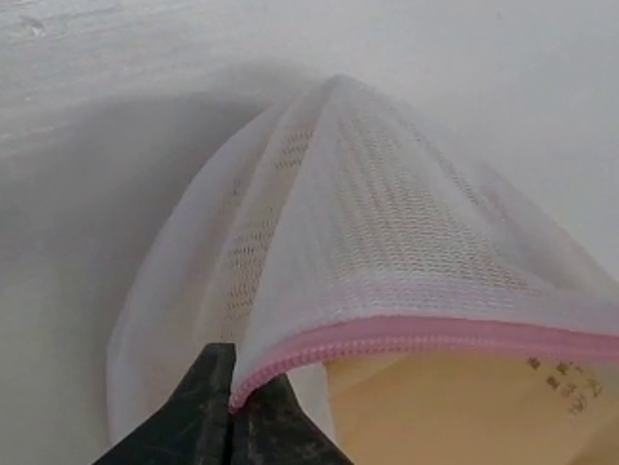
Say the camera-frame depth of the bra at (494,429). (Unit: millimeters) 208
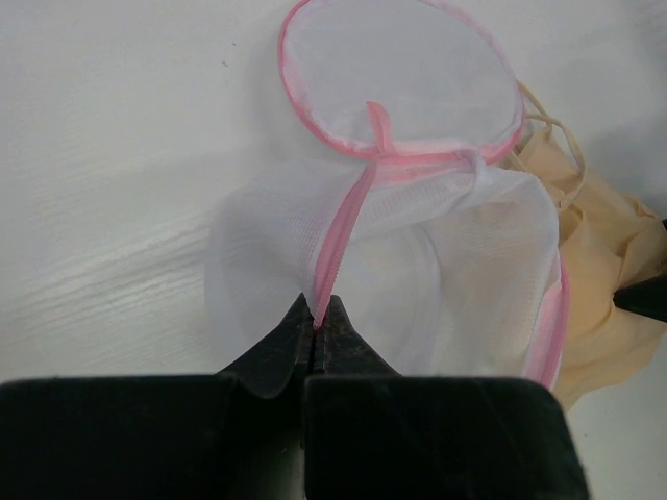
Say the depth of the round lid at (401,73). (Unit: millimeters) 273
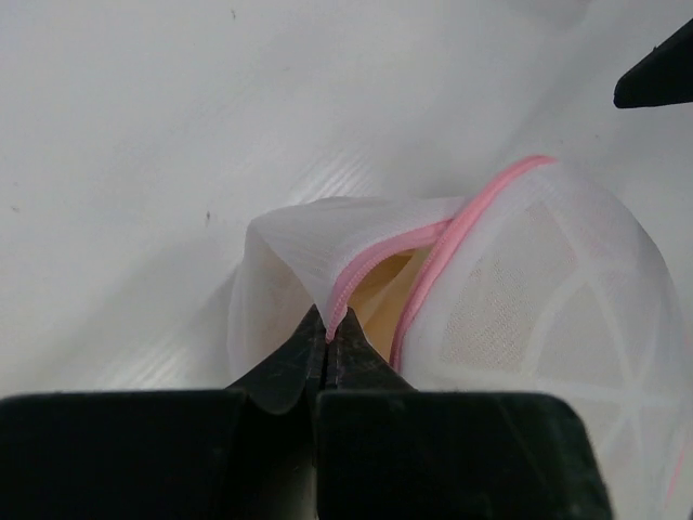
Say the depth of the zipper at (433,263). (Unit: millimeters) 125
